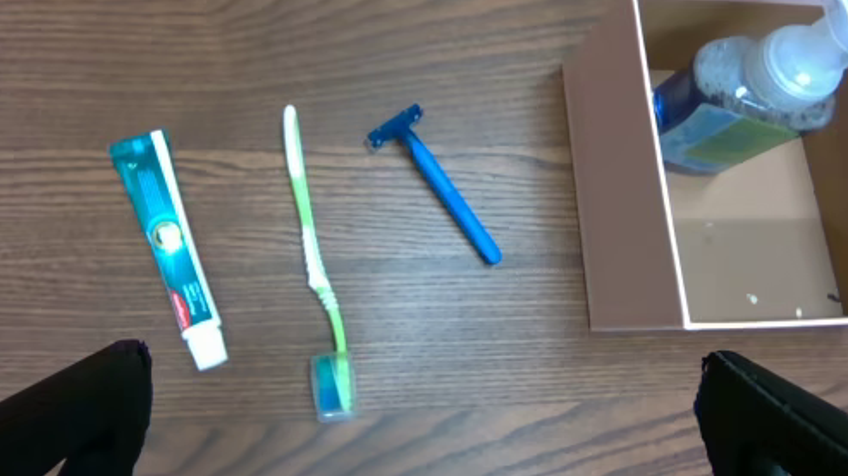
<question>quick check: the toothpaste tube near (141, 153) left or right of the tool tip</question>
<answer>left</answer>
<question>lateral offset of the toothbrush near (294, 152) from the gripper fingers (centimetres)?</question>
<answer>8.3 centimetres to the left</answer>
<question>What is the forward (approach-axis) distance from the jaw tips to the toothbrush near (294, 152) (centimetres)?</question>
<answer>24.7 centimetres</answer>
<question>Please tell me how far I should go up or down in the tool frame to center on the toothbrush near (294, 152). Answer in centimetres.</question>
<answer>7.0 centimetres down</answer>
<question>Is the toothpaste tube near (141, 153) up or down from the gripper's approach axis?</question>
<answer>down</answer>
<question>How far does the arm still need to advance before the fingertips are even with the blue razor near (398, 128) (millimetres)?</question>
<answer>262 millimetres</answer>
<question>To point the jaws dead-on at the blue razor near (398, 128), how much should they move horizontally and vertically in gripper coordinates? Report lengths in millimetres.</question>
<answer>19 millimetres to the left, 60 millimetres down</answer>
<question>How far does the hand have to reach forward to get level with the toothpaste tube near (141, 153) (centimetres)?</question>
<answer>23.4 centimetres</answer>
